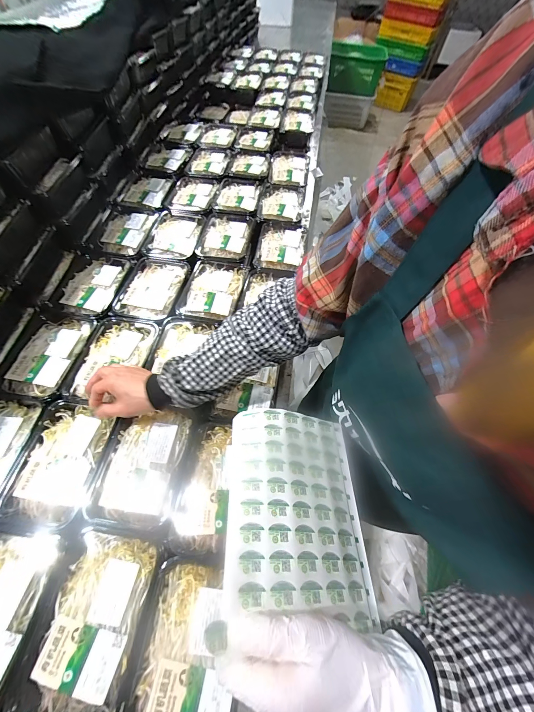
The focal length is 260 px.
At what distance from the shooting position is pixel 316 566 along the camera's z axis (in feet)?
0.786

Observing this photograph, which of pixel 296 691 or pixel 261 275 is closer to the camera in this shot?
pixel 296 691

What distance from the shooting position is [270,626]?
18.7 centimetres

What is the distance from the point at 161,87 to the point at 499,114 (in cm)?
123.5

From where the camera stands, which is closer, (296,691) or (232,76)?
(296,691)

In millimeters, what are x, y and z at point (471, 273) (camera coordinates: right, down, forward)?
(125, -50, 161)

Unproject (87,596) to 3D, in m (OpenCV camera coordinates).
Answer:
(-0.225, 0.302, 0.332)

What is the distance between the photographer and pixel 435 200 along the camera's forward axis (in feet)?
0.560

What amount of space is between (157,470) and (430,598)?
1.189ft

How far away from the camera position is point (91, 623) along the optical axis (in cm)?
31.8

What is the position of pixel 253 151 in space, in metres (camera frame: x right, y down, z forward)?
(-0.047, -0.706, 0.913)

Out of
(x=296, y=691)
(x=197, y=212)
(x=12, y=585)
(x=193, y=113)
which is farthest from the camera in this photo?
(x=193, y=113)

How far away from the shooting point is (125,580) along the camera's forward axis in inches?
13.37

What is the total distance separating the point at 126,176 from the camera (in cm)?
80.5

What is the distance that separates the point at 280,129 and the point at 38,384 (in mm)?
1164

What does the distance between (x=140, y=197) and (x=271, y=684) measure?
0.950 metres

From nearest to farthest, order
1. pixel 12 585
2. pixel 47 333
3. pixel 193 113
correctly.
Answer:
1. pixel 12 585
2. pixel 47 333
3. pixel 193 113

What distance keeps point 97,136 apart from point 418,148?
2.897 feet

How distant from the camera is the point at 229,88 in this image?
1.260m

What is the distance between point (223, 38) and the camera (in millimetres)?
1404

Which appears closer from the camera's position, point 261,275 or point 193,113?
point 261,275

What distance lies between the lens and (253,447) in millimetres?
296

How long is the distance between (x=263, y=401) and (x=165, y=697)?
36.0 centimetres
